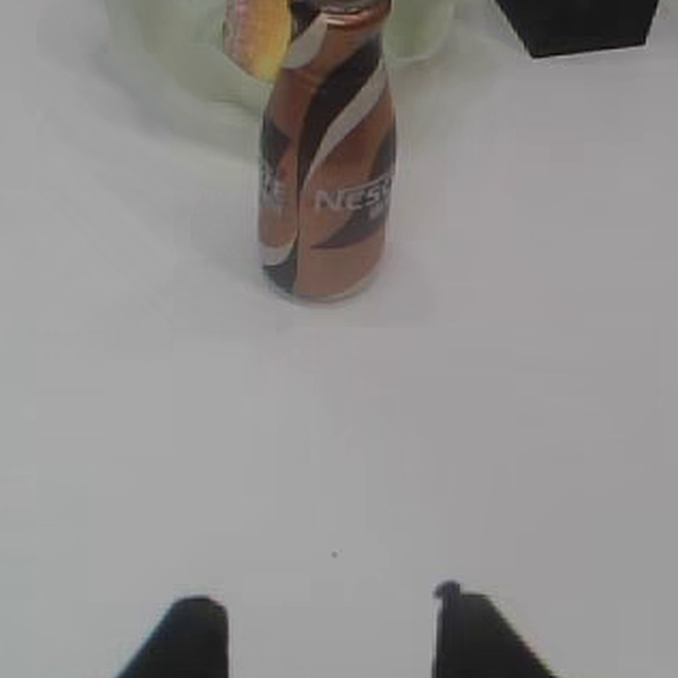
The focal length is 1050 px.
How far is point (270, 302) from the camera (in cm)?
47.8
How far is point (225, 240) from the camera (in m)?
0.500
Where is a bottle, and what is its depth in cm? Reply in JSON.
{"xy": [326, 163], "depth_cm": 41.7}
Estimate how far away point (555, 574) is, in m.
0.399
